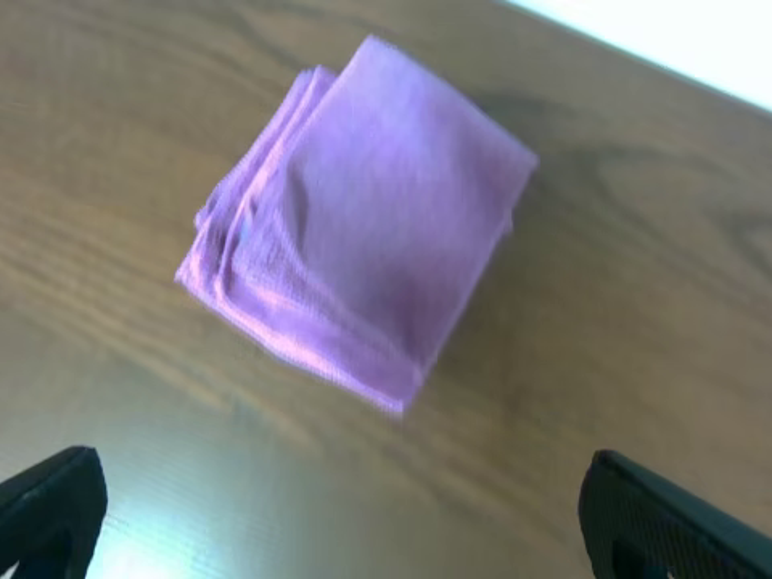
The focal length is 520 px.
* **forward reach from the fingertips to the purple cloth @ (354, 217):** 0.192 m.
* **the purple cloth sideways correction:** Right 0.009 m.
